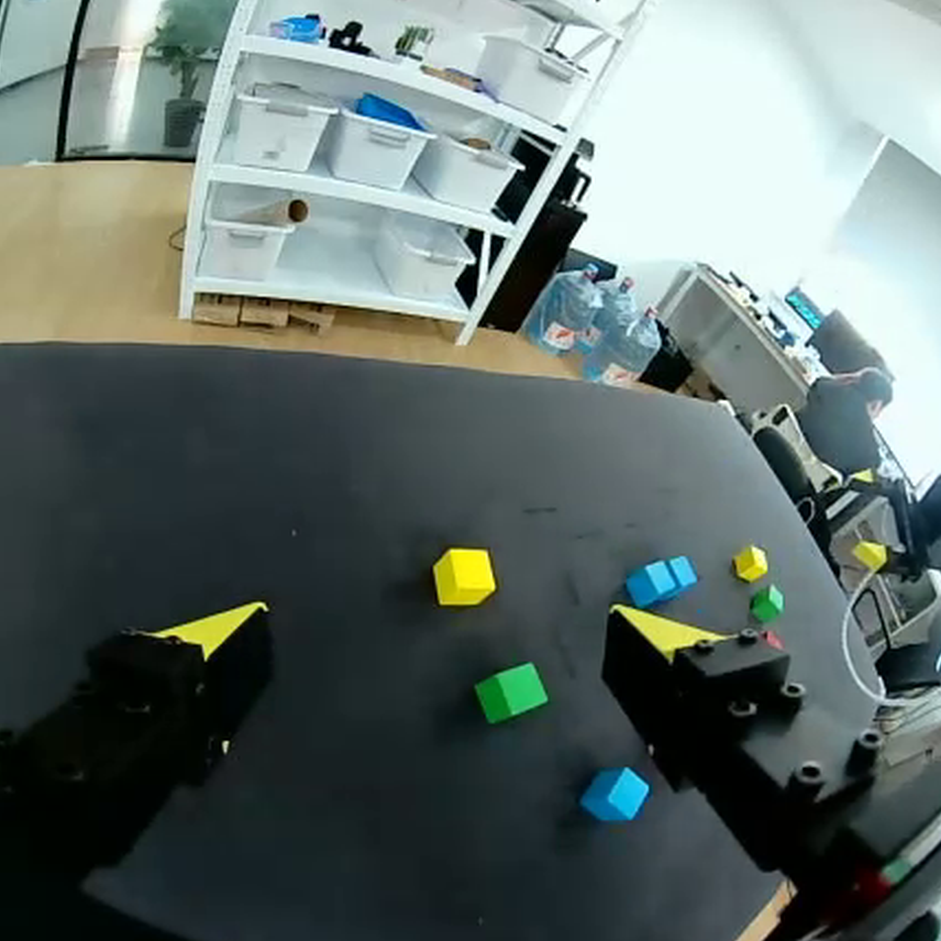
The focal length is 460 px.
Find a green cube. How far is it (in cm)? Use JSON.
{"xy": [515, 691], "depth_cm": 25.4}
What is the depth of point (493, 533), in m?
0.372
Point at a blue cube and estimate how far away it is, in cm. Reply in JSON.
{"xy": [614, 796], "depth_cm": 22.1}
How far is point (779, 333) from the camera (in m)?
2.152
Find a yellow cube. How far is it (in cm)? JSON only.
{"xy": [462, 570], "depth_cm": 30.0}
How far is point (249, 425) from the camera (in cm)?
34.4
